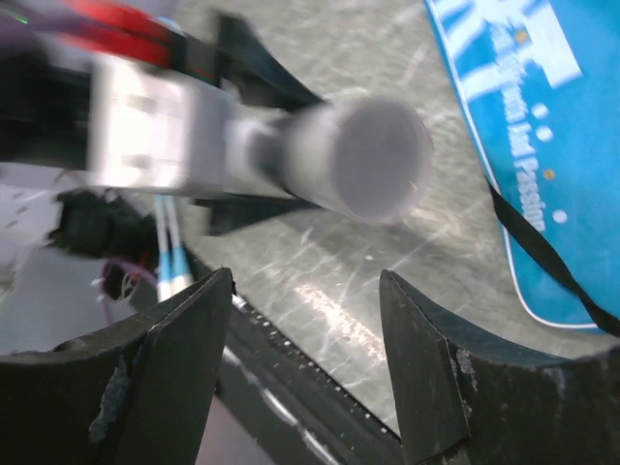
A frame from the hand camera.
### So is the teal bag lettered SPORT left of the fingers, or right of them?
Right.

### Please tell me the depth of the teal bag lettered SPORT as seen from the camera. Answer in cm. Roughly is fine.
37 cm.

